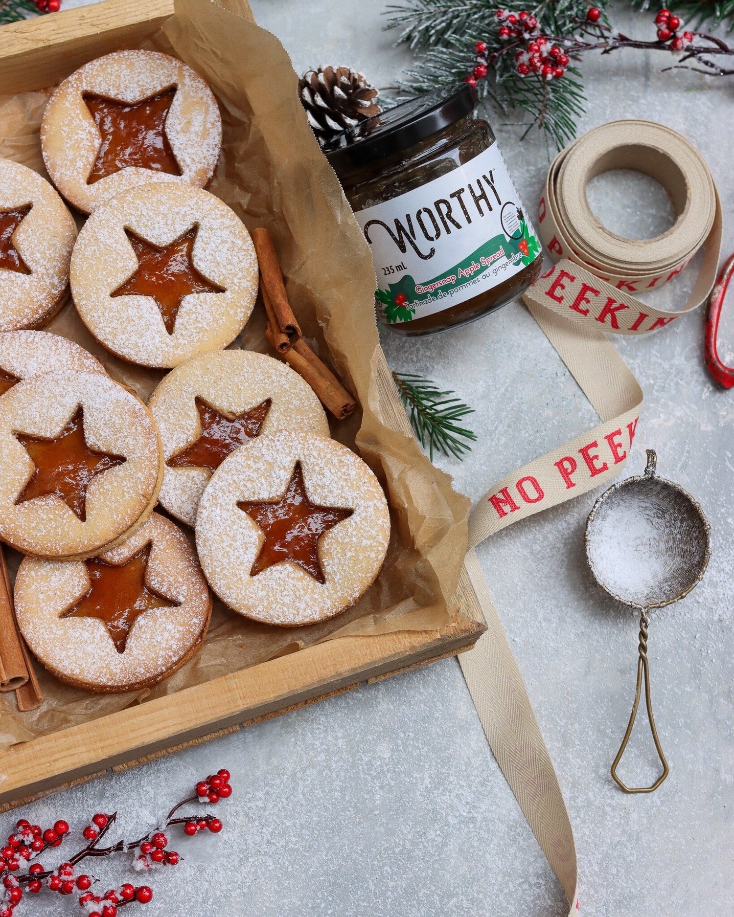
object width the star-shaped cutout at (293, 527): 4.0 cm
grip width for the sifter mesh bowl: 5.3 cm
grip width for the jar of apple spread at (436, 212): 6.3 cm
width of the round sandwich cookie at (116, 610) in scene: 7.4 cm
